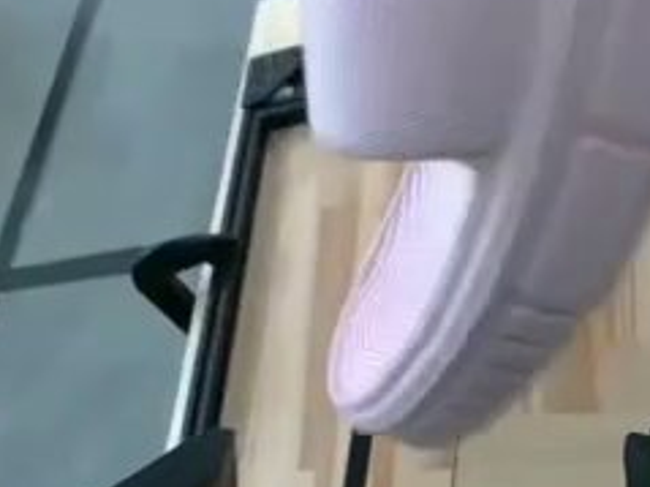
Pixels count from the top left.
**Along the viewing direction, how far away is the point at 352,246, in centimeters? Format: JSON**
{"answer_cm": 70}

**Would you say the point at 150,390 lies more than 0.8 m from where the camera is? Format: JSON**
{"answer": true}

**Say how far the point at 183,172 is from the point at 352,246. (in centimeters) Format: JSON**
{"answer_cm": 164}

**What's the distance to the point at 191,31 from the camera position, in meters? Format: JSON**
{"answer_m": 2.62}

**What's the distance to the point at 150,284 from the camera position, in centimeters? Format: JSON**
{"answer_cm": 73}

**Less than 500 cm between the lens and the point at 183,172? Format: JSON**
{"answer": true}

